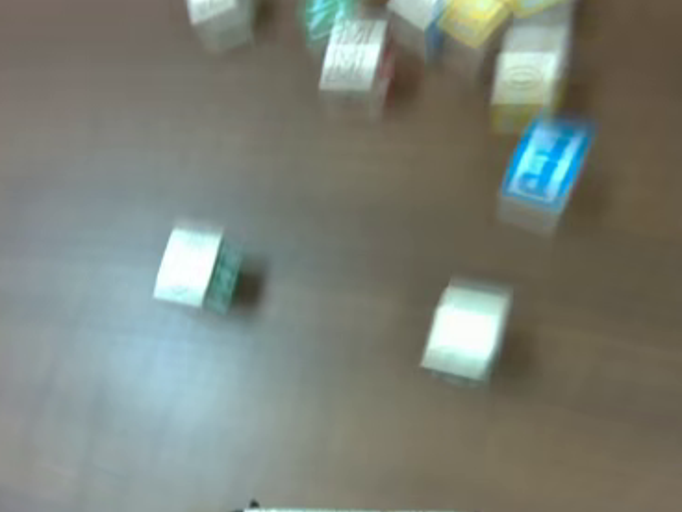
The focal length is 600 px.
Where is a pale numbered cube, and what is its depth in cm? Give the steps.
Location: (466, 338)
Opposite edges: (432, 321), (502, 339)
Apparent size = √((502 − 432)² + (339 − 321)²) = 72 px
Actual size ≈ 3.2 cm
Depth = focal length × actual size / apparent size = 600 × 3.2 / 72 = 26.7 cm
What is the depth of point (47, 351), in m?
0.357
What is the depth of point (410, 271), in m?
0.318
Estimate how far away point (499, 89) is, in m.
0.309
